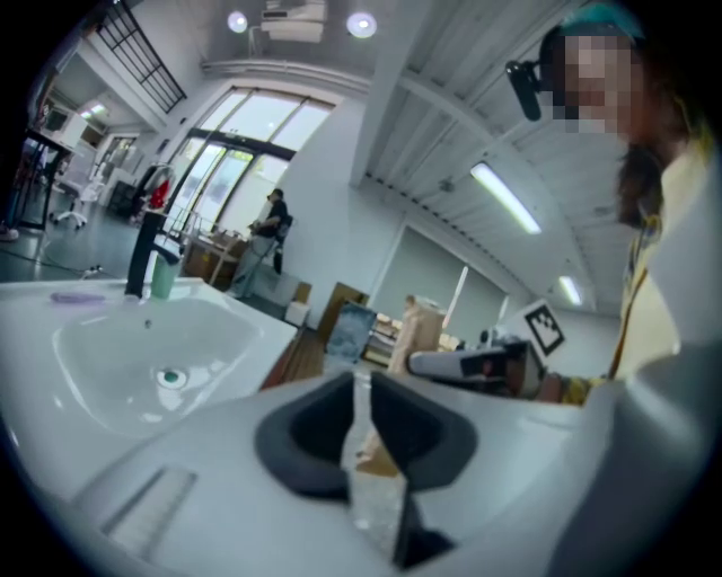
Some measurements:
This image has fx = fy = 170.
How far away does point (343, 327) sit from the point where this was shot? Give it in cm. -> About 222.9 cm
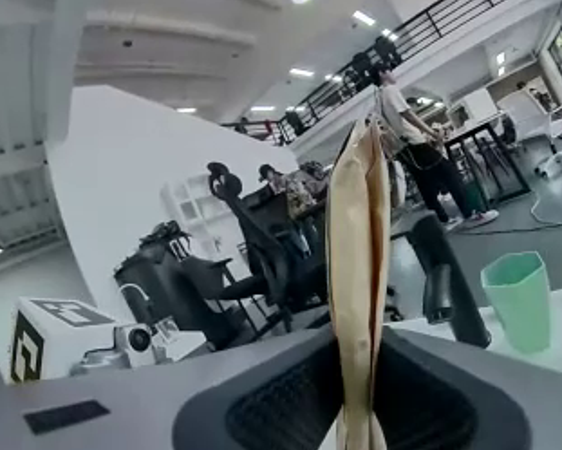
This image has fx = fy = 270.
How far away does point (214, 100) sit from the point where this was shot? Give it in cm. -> About 908.8 cm
